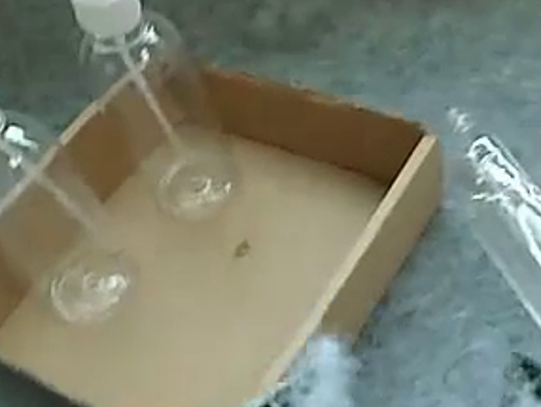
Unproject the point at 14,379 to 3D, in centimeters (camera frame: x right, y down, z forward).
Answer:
(-10.2, 7.1, 35.9)

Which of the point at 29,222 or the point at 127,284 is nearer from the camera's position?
the point at 29,222

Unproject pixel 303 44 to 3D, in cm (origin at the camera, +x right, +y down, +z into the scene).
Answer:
(1.7, -7.9, 43.2)

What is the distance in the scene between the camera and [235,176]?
1.255 ft

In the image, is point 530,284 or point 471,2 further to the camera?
point 471,2

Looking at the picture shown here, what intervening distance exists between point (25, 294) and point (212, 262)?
7.8 cm

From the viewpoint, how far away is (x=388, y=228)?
314 millimetres

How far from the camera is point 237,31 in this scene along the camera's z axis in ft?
1.480

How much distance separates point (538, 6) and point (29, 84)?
0.866ft

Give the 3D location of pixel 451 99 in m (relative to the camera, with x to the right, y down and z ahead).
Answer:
(0.081, -0.047, 0.382)

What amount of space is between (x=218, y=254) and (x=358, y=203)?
0.063 meters

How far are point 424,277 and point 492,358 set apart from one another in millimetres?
44

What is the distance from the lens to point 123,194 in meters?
0.401

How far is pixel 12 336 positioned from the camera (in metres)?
0.368

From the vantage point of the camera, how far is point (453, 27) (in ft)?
1.342

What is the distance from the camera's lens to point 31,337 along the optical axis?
0.367 meters

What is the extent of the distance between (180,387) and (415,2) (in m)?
0.223

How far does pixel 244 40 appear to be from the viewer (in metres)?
0.446

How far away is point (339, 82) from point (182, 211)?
0.098 m

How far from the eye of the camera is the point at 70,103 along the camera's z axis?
1.487 ft
